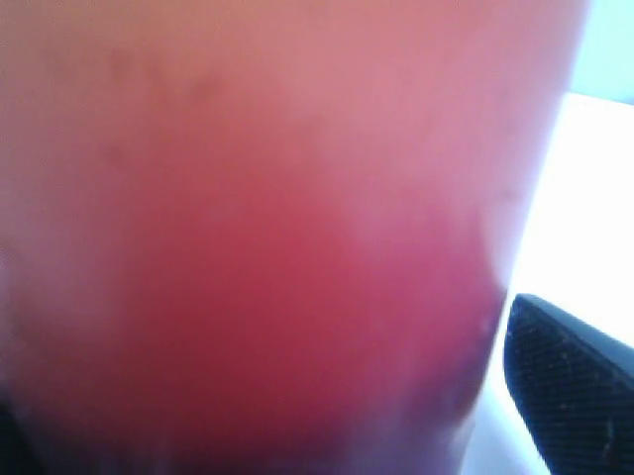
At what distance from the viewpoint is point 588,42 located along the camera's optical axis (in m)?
0.317

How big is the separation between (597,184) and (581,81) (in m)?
0.126

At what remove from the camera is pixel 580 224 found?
0.213 m

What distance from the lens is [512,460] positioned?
4.94 inches

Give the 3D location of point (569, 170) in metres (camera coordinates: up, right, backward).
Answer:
(0.024, 0.130, -0.254)

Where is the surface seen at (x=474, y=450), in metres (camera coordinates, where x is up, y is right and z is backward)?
(-0.061, 0.041, -0.128)

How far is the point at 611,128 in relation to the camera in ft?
0.967

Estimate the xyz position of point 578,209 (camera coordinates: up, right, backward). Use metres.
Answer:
(0.004, 0.119, -0.224)

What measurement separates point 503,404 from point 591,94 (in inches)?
10.68

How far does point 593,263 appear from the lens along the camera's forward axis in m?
0.190

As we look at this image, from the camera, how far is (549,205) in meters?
0.227

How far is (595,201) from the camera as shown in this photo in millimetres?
228

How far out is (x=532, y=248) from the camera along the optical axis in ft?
0.656

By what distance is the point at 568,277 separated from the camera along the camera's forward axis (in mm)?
184
